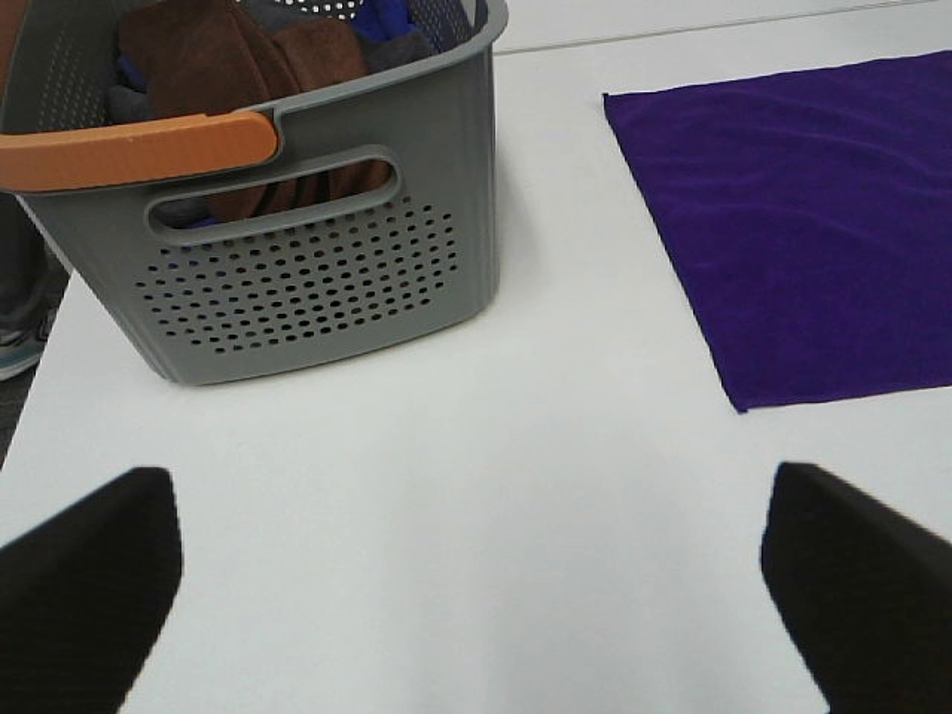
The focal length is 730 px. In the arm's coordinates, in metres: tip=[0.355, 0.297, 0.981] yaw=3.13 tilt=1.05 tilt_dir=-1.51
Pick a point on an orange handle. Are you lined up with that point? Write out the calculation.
Orange handle: at (134, 148)
Spot straight below the gripper: below the image
Gap right in the image: about -0.147 m
Gap up in the image: about 0.200 m
Image right, in the arm's axes = (cos(yaw), sin(yaw)) = (cos(3.13), sin(3.13)) = (-1.000, 0.012)
Image up, in the arm's axes = (-sin(yaw), cos(yaw)) = (-0.012, -1.000)
Move = gap right * image right + gap up * image up = -0.147 * (-1.000, 0.012) + 0.200 * (-0.012, -1.000) = (0.145, -0.202) m
Target = tip + move = (0.355, 0.297) + (0.145, -0.202) = (0.500, 0.095) m
Distance to move = sqrt(0.145^2 + (-0.202)^2) = 0.249 m
Lined up (within 0.02 m)? 0.249 >= 0.02, so no
